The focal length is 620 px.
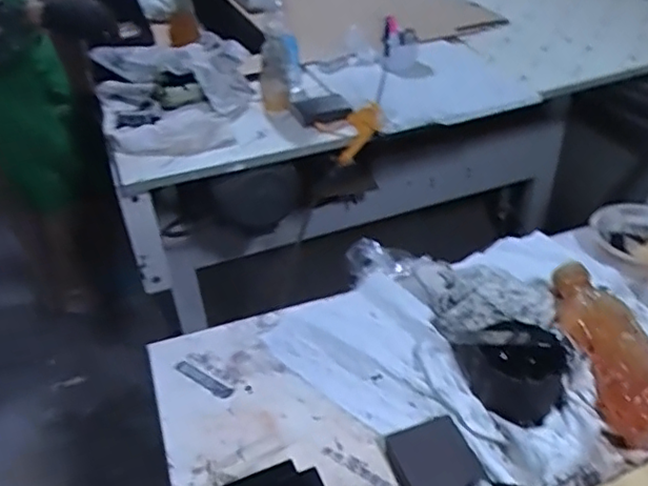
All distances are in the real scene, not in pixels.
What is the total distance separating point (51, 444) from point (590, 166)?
172.8 cm

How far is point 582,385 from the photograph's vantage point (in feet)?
2.04

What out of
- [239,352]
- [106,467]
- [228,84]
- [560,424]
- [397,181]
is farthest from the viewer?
[397,181]

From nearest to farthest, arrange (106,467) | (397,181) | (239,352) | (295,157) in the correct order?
(239,352) → (295,157) → (106,467) → (397,181)

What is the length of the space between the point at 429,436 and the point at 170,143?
2.456 feet

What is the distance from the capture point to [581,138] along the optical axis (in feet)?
6.15

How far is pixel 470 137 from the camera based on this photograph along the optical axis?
178.1 cm

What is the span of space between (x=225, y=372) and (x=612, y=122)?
1464 millimetres

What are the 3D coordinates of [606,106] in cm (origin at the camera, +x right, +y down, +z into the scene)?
(77.9, -37.6, 172.1)

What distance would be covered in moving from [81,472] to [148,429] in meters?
0.20

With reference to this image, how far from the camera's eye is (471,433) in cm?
60.8

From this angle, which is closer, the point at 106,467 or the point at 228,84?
the point at 228,84

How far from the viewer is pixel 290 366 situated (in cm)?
70.9

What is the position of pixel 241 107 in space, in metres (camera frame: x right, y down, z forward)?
(-0.170, -0.279, 1.288)

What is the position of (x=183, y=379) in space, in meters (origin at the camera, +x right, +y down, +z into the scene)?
(-0.159, 0.154, 0.705)

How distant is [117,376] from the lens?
185.4 cm

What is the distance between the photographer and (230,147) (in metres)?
1.14

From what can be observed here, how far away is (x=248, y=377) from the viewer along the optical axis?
699 millimetres

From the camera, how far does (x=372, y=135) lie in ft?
3.75

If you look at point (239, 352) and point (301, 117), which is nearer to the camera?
point (239, 352)

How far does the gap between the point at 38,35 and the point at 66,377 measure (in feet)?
3.29

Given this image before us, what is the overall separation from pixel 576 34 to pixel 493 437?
1.21m

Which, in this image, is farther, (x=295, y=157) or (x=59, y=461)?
(x=59, y=461)
